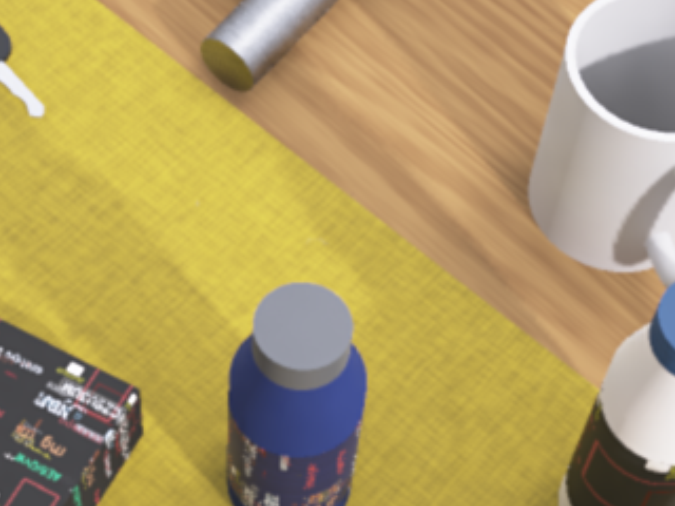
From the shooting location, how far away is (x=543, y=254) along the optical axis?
689mm

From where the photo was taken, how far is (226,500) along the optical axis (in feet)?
2.060

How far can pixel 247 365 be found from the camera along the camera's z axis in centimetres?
55.1

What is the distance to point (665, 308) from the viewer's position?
522mm

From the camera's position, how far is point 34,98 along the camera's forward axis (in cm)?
71.0
